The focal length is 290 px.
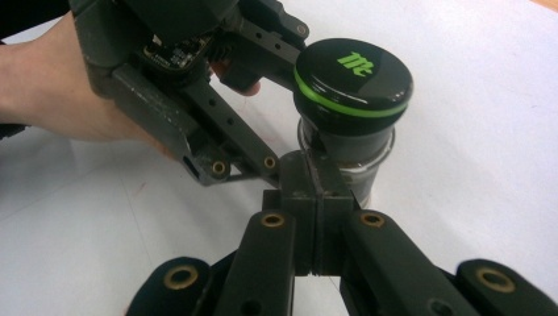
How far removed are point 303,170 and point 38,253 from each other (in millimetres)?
214

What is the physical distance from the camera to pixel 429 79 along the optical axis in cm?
23.1

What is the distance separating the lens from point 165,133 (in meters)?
0.11

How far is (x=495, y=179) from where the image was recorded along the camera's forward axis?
0.603ft

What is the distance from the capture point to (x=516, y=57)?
0.23 meters

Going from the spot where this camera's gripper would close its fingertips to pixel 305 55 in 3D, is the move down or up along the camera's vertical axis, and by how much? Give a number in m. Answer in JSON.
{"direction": "up", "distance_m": 0.043}

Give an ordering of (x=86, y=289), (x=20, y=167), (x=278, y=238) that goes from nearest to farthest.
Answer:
(x=278, y=238) < (x=86, y=289) < (x=20, y=167)

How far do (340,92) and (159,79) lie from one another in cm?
6.6

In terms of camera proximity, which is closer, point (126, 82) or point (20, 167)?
point (126, 82)

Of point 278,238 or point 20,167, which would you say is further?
point 20,167

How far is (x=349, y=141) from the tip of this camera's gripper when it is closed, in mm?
27

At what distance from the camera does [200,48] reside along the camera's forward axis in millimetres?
109

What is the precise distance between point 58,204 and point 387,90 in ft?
0.80

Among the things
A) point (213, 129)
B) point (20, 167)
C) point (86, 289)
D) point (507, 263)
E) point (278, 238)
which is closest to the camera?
point (278, 238)

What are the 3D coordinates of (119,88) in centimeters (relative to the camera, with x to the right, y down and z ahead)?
(-5.6, -2.4, 10.0)

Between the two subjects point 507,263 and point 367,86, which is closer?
point 367,86

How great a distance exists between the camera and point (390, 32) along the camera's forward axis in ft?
0.87

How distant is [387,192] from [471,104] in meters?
0.10

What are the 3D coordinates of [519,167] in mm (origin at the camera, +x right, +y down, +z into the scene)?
(157, 7, 186)

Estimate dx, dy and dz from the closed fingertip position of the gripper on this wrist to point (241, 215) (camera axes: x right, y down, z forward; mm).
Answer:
(-34, 32, 81)

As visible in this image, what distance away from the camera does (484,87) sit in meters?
0.22

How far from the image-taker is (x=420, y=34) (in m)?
0.26

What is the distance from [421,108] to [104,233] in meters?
0.25

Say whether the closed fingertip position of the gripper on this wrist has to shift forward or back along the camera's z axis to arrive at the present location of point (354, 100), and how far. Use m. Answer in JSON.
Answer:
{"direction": "back", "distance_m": 0.023}

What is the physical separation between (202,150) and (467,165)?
17.7cm

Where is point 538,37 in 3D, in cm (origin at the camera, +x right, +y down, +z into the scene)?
(21.7, -10.0, 23.7)

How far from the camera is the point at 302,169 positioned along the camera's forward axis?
0.09 metres
